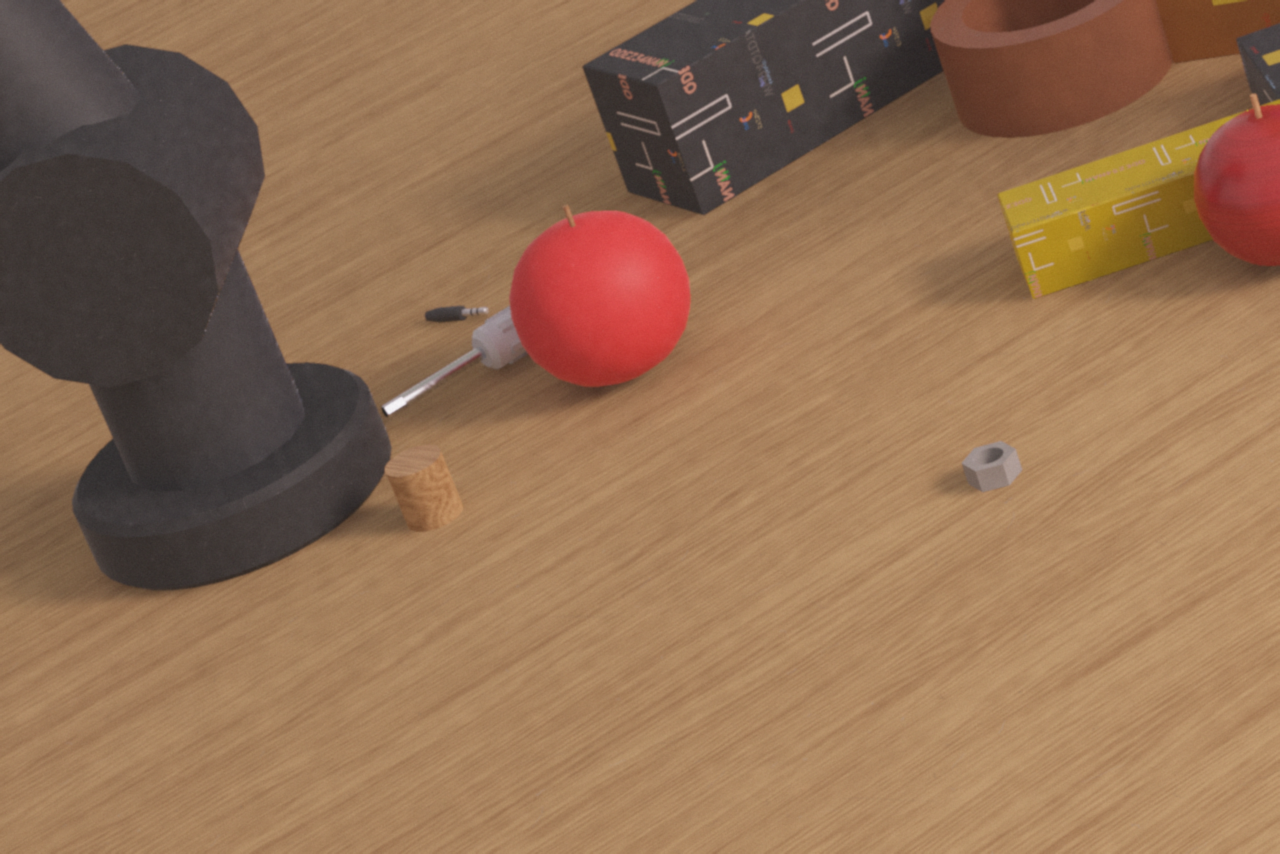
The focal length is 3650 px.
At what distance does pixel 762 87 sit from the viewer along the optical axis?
1.772 m

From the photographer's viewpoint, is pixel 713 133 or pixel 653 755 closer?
pixel 653 755

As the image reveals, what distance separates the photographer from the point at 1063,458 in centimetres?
144.5

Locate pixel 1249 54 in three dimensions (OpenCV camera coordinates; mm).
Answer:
(277, -169, 1654)

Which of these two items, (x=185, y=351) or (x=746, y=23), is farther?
(x=746, y=23)

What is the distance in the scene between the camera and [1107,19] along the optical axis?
1.702 metres

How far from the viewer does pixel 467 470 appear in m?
1.612

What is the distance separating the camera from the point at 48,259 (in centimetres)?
153.6

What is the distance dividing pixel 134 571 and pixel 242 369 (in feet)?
0.333

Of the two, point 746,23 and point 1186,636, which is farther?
point 746,23

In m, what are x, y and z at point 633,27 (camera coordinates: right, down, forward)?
(-0.004, -0.223, 2.032)

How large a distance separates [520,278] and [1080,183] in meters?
0.250

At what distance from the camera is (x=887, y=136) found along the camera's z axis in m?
1.782

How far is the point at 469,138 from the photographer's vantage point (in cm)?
196.6

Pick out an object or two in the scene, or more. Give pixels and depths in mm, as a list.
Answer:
- box [752,88]: 1769 mm

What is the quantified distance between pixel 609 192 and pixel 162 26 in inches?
22.67

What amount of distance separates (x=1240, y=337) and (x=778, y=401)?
0.206 m

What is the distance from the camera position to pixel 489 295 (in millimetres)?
1772
